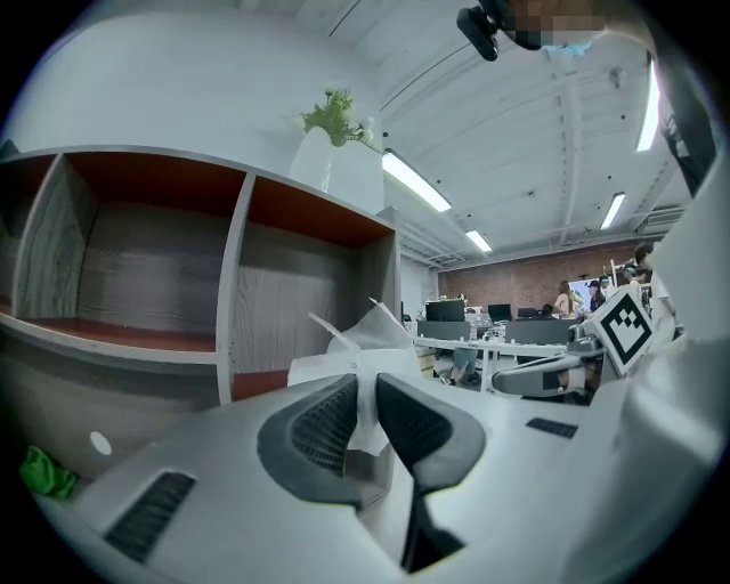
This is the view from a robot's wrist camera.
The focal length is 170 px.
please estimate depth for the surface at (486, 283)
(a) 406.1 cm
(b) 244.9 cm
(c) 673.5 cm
(a)
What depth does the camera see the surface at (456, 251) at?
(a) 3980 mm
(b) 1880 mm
(a)
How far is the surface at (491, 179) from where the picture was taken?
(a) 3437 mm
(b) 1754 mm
(b)
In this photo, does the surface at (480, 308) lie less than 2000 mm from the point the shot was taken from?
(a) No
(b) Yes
(a)
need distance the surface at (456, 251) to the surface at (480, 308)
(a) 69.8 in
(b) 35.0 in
(a)
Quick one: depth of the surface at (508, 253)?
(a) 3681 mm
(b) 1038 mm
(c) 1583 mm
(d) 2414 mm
(a)
